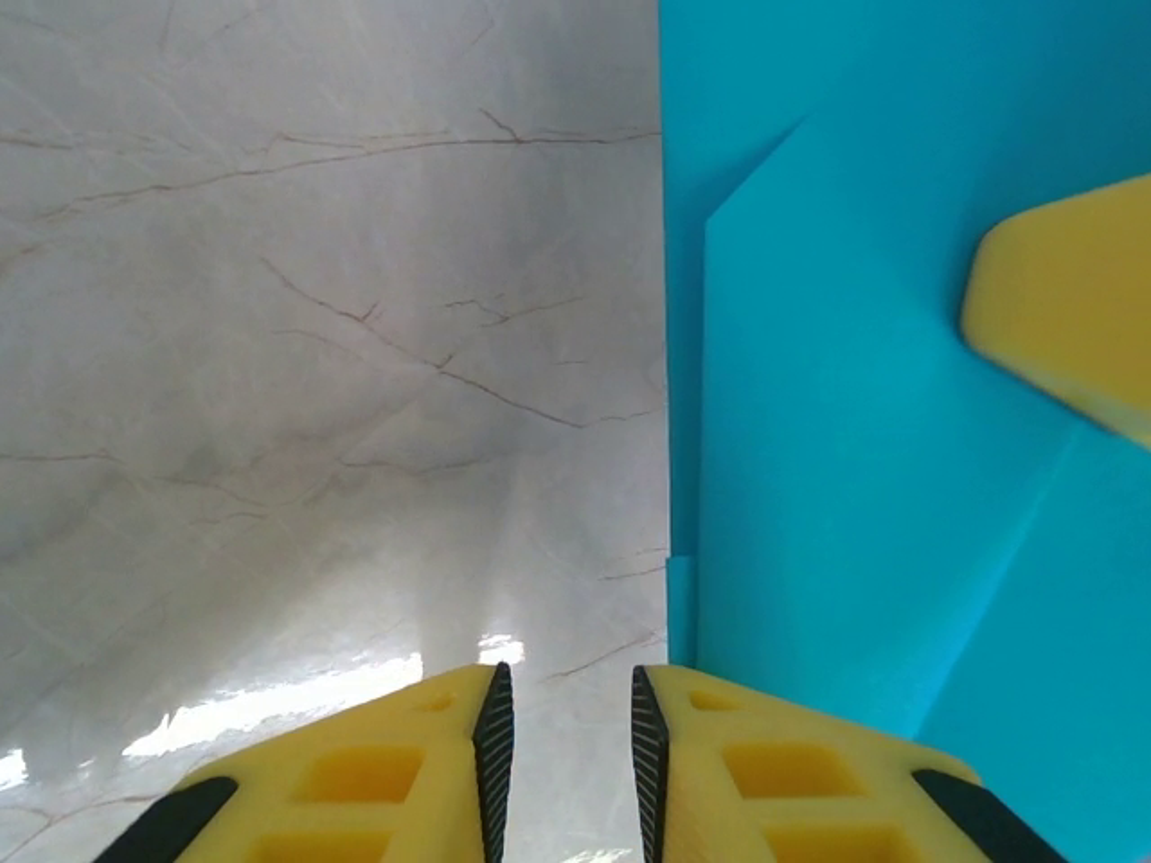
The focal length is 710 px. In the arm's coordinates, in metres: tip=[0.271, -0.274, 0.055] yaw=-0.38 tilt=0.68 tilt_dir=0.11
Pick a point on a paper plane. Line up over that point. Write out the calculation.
Paper plane: pixel (846, 450)
Spot straight below the gripper: (445, 609)
Offset right in the picture ~ 0.029 m
Offset up in the picture ~ 0.033 m
Picture right, in the arm's axes = (cos(yaw), sin(yaw)) = (cos(-0.38), sin(-0.38)) = (0.929, -0.371)
Picture up, in the arm's axes = (-sin(yaw), cos(yaw)) = (0.371, 0.929)
Move = offset right * picture right + offset up * picture up = 0.029 * (0.929, -0.371) + 0.033 * (0.371, 0.929) = (0.039, 0.020) m
Target = tip + move = (0.271, -0.274) + (0.039, 0.020) = (0.310, -0.254) m
Distance to move = sqrt(0.039**2 + 0.020**2) = 0.044 m
Lined up already (within 0.02 m)? 0.044 >= 0.02, so no
